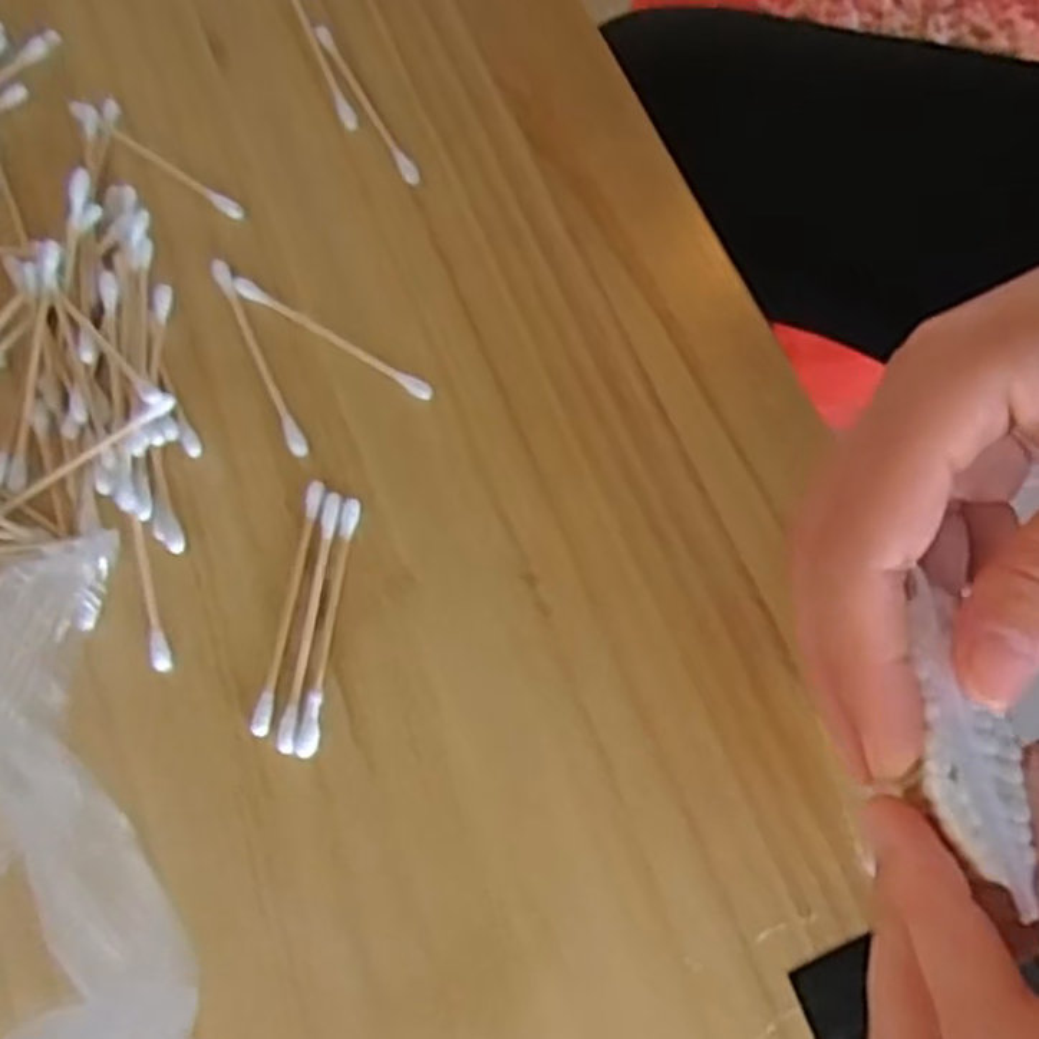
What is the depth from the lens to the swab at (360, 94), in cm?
34.2
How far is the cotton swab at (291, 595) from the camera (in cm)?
28.5
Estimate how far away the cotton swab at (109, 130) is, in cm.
33.4
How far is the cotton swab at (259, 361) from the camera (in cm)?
31.1
